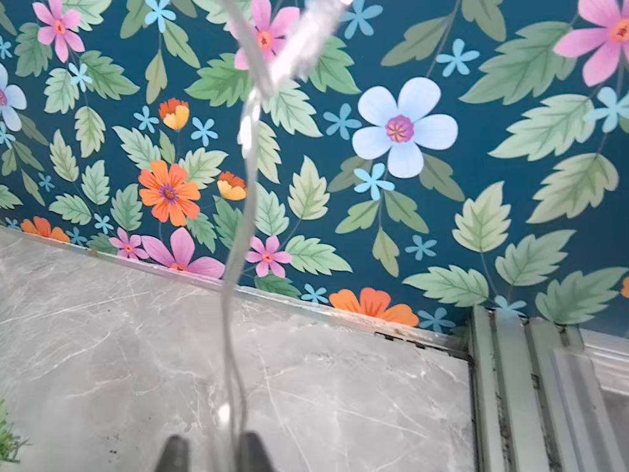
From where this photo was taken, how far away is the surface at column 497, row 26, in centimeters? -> 35.7 centimeters
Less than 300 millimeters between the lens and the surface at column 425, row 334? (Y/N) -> N
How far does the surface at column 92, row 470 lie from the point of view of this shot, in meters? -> 0.308 meters
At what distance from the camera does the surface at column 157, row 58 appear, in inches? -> 16.3 inches
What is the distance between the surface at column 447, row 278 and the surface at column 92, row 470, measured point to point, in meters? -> 0.379 meters
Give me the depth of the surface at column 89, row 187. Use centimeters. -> 52.0 centimeters
